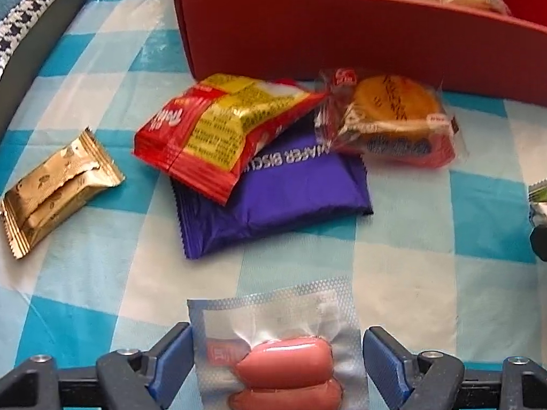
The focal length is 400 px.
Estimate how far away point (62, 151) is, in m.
0.210
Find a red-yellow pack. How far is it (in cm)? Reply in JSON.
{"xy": [222, 126], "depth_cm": 18.0}
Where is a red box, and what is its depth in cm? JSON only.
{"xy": [382, 40], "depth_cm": 21.0}
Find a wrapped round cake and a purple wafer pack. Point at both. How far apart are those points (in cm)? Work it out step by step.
Wrapped round cake: at (387, 115), depth ~ 20.2 cm
Purple wafer pack: at (275, 195), depth ~ 19.4 cm
Gap in the image plane ~ 7.5 cm
Depth gap = 20.2 - 19.4 = 0.8 cm
Distance = sqrt(gap in the image plane**2 + depth gap**2) = sqrt(7.5**2 + 0.8**2) = 7.5 cm
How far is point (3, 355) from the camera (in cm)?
16.8
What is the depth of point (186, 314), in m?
0.180
